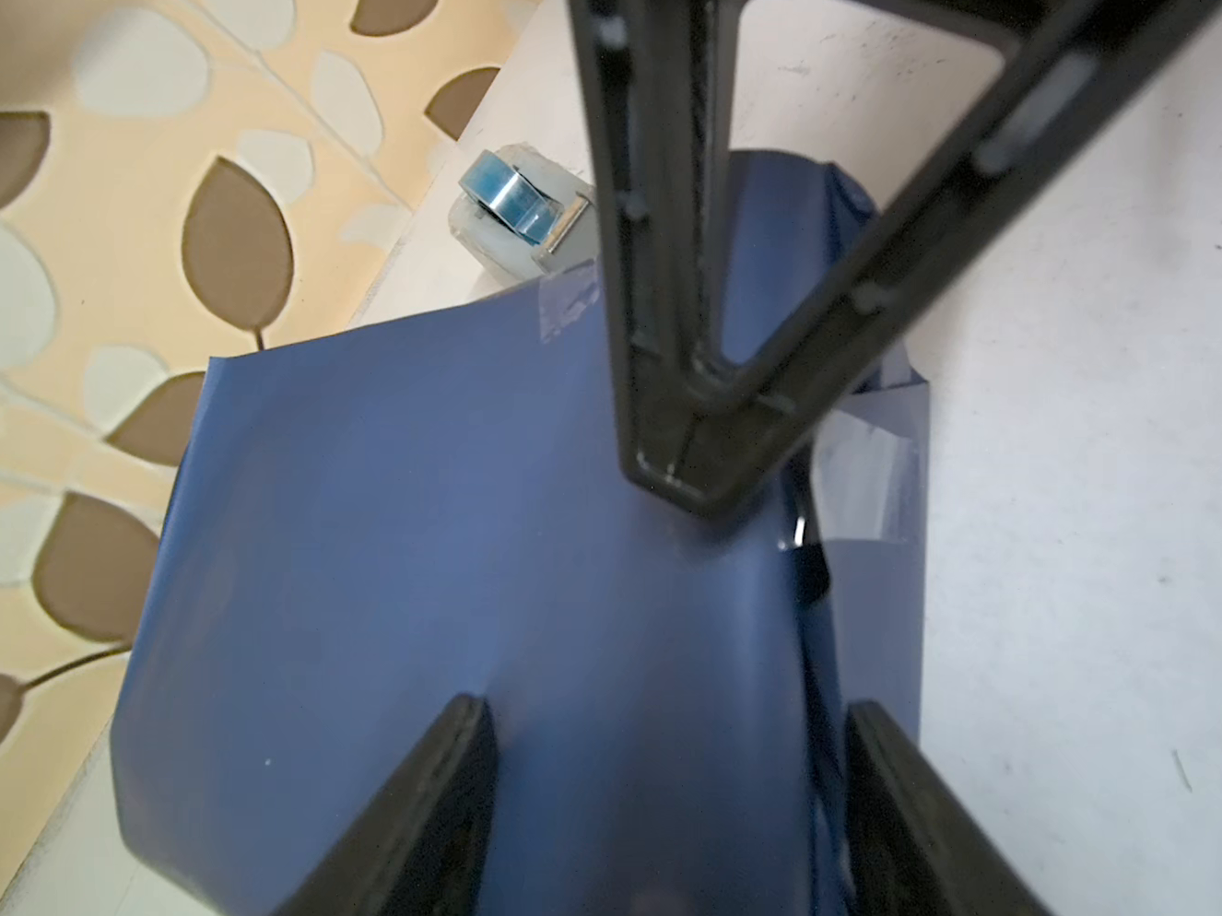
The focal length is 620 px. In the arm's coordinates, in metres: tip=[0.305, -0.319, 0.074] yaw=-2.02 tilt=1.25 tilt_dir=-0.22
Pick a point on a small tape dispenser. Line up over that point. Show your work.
Small tape dispenser: at (519, 218)
Where the gripper would land: (673, 734)
Gap right in the image ≈ -0.090 m
Gap up in the image ≈ 0.209 m
Image right, in the arm's axes = (cos(yaw), sin(yaw)) = (cos(-2.02), sin(-2.02)) = (-0.434, -0.901)
Image up, in the arm's axes = (-sin(yaw), cos(yaw)) = (0.901, -0.434)
Move = gap right × image right + gap up × image up = -0.090 × (-0.434, -0.901) + 0.209 × (0.901, -0.434) = (0.227, -0.010) m
New position = tip + move = (0.305, -0.319) + (0.227, -0.010) = (0.532, -0.329) m
Distance to move = √(0.227² + (-0.010)²) = 0.227 m
Lined up before the move (within 0.02 m)? 0.227 ≥ 0.02, so no
